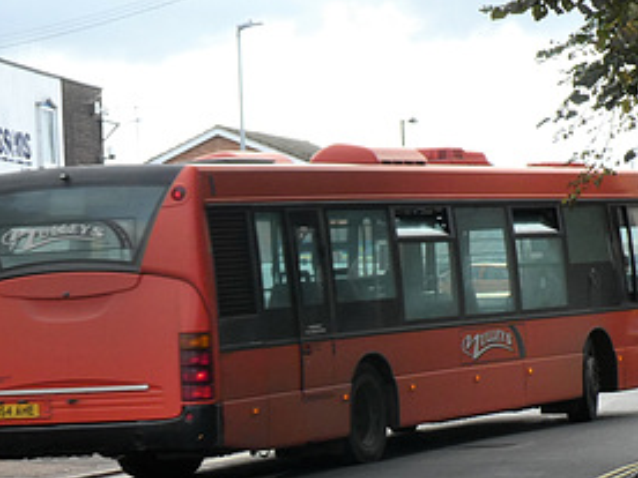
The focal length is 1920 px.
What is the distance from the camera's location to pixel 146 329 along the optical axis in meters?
17.0

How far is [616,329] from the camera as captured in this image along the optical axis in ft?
80.3

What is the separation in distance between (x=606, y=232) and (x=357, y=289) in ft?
19.0

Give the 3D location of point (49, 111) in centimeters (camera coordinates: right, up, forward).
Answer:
(-720, 339, 5191)

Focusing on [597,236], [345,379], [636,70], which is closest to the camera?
[636,70]

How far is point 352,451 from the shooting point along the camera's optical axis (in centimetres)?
1939

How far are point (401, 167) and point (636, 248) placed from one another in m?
5.34

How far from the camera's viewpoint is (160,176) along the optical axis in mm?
17286

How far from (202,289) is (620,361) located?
905 centimetres

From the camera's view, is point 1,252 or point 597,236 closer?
point 1,252

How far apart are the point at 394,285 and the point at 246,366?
3.14m

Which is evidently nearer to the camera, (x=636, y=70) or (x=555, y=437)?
(x=636, y=70)

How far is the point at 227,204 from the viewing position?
17647mm

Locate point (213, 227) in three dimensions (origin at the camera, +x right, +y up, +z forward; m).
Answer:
(-0.95, 0.10, 17.39)

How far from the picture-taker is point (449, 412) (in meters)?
20.9

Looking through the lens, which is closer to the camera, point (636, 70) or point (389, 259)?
point (636, 70)

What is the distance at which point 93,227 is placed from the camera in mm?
17286

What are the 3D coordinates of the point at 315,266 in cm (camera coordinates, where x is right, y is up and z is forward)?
(-3, -27, 1889)

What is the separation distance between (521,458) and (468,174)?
13.1 ft

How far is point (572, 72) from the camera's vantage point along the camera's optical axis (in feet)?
52.6

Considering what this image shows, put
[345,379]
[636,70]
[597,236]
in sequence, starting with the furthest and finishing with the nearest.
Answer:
[597,236] > [345,379] > [636,70]

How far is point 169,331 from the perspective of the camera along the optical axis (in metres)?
16.9

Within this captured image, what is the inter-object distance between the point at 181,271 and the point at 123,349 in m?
0.87
